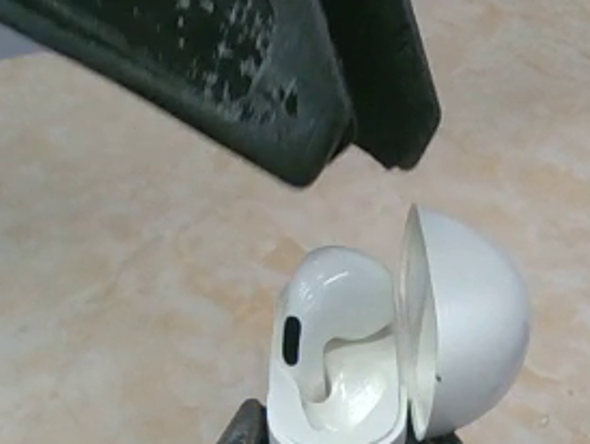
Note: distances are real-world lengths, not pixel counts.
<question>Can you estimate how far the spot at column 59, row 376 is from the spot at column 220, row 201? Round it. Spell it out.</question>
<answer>six inches</answer>
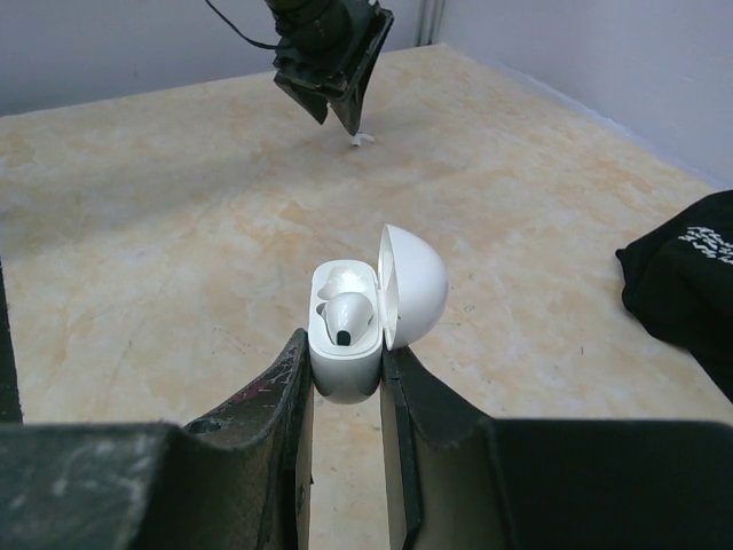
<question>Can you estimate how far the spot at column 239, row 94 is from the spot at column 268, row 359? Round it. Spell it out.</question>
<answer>seventeen inches</answer>
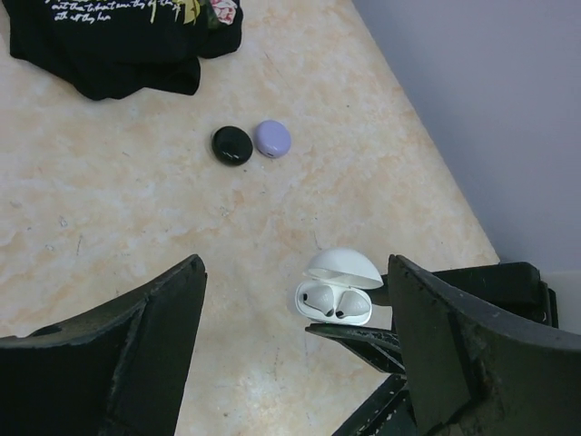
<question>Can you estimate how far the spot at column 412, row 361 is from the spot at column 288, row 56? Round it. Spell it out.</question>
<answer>twenty inches</answer>
